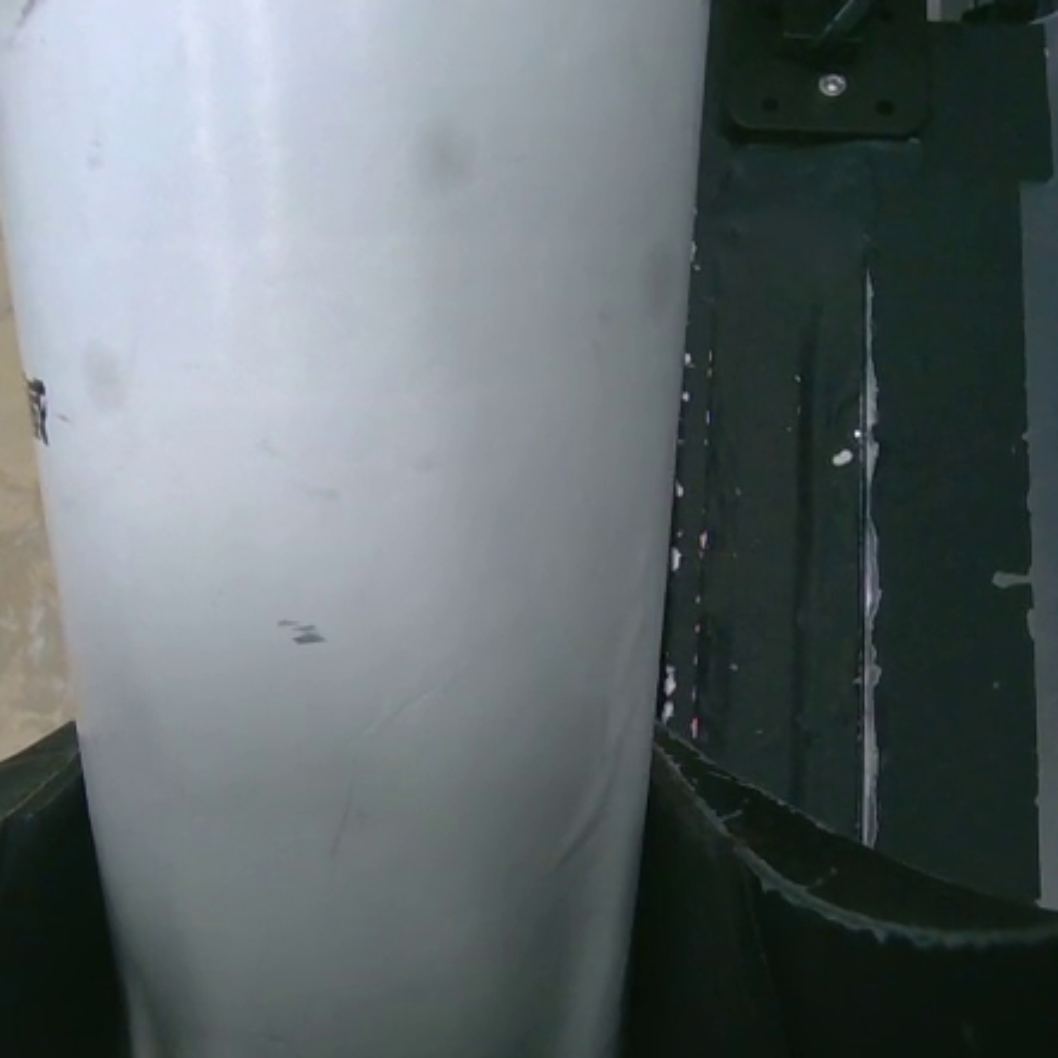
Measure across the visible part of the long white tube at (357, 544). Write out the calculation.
True size ≈ 5.4 cm
Endpoints: (53, 544), (667, 544)
Apparent size = 667 − 53 = 614 px
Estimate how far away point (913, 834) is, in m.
0.275
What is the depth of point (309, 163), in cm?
6.0
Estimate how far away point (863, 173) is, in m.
0.330
